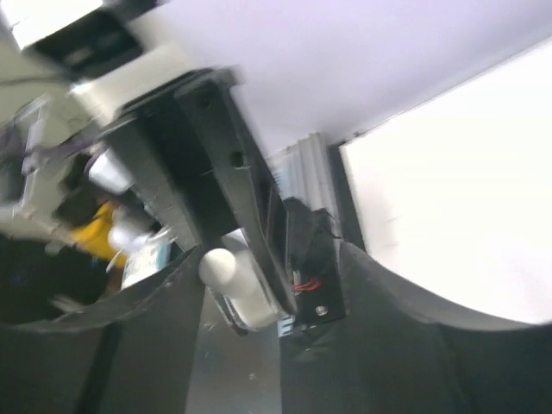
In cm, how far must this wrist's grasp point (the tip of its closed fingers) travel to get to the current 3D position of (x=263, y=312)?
3.1

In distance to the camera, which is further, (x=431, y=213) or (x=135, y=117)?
(x=431, y=213)

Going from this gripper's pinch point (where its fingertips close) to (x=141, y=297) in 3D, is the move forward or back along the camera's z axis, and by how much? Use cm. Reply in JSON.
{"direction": "back", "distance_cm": 6.2}

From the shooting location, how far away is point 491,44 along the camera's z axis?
580 millimetres

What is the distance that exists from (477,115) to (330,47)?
27.0 cm

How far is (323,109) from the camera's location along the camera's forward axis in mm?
691

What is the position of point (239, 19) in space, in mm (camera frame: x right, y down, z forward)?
(-64, -323, 562)

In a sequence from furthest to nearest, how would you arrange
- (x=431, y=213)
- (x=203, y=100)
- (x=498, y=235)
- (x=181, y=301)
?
1. (x=431, y=213)
2. (x=498, y=235)
3. (x=203, y=100)
4. (x=181, y=301)

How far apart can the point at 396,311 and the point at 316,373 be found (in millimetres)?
422

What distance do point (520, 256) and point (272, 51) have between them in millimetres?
496

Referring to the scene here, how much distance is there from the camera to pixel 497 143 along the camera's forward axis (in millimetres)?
482

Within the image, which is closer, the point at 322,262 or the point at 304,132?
the point at 322,262

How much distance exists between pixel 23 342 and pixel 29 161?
59.7cm

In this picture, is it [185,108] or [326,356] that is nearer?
[185,108]

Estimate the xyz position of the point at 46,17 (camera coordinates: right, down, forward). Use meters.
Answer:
(-0.094, -0.078, 0.135)

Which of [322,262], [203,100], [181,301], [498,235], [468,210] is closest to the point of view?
[181,301]

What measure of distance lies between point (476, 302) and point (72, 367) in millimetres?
440

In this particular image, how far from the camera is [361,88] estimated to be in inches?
25.62

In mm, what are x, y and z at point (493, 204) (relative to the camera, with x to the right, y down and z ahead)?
(285, -8, 439)

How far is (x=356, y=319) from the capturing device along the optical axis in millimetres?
120

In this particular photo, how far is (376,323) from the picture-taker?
3.81 inches

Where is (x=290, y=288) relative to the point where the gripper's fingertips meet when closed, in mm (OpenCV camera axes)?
(8, 23, 27)

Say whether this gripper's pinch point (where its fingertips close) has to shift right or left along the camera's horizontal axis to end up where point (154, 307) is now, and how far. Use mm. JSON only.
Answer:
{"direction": "left", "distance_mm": 30}

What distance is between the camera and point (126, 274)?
766 mm

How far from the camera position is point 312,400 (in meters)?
0.44

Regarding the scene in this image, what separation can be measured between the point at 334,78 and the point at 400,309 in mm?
628

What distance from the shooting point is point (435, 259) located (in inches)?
17.56
